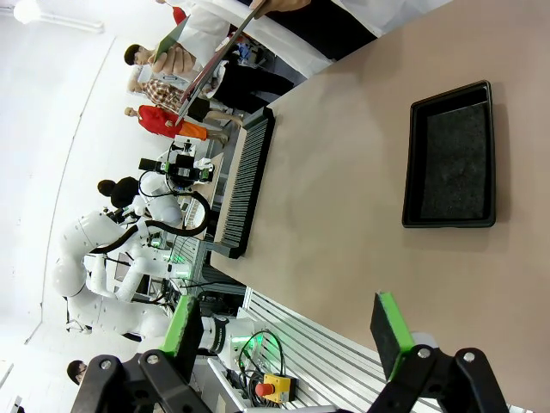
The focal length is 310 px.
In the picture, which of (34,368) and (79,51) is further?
(79,51)

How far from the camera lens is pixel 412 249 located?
406mm

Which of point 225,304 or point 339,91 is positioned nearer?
point 339,91

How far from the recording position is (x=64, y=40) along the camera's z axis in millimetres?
3718

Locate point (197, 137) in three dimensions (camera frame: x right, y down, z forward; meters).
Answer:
(-1.256, -1.192, 4.668)

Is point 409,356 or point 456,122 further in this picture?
point 456,122

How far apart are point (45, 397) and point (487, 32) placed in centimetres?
445.3

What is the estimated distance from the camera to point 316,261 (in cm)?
60.0

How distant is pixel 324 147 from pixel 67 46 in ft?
17.869

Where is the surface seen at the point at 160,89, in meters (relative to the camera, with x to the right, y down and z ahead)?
(-1.596, -1.682, 3.797)

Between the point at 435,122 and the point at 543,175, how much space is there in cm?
18.5

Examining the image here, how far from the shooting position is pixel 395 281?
41.8 cm

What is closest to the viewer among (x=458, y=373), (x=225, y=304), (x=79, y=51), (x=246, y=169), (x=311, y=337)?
(x=458, y=373)

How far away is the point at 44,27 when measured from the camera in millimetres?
3447

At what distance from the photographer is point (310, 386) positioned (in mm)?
727

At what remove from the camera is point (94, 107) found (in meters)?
4.221

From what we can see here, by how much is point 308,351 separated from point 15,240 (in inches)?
200.33

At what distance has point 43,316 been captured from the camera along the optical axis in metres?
3.881

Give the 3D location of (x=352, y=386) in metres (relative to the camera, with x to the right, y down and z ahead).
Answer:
(0.171, 0.391, 0.605)

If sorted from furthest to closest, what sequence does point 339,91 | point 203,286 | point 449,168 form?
point 203,286
point 339,91
point 449,168

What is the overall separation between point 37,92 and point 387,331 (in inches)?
220.31

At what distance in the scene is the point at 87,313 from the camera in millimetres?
778

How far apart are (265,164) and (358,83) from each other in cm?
41.2
